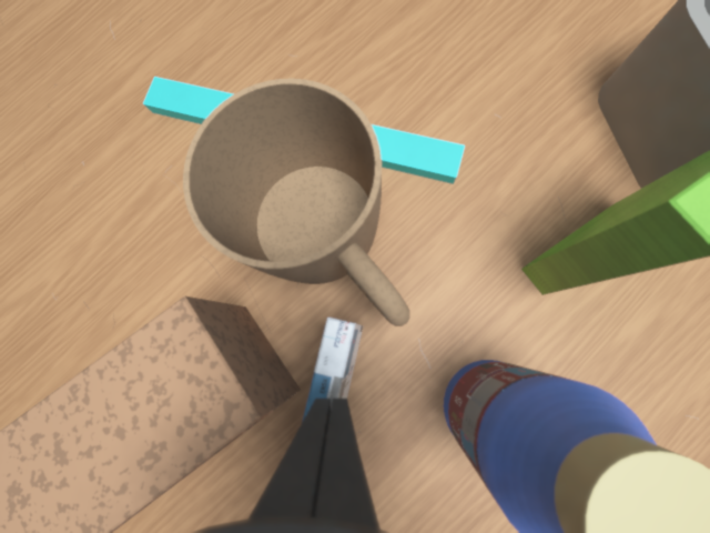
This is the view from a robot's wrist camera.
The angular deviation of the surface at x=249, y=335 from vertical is 0 degrees.
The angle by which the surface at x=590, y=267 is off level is 90 degrees.
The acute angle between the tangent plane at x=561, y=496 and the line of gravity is 0 degrees.
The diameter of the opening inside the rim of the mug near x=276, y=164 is 7.1 cm.
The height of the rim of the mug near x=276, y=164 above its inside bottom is 6.5 cm.
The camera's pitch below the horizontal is 79 degrees.
